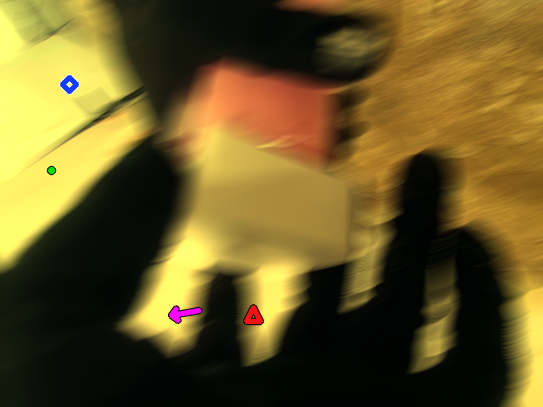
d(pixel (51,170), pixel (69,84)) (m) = 1.59
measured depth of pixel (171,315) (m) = 0.61
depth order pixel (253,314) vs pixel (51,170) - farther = pixel (51,170)
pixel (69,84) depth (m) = 2.13
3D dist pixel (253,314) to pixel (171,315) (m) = 0.16
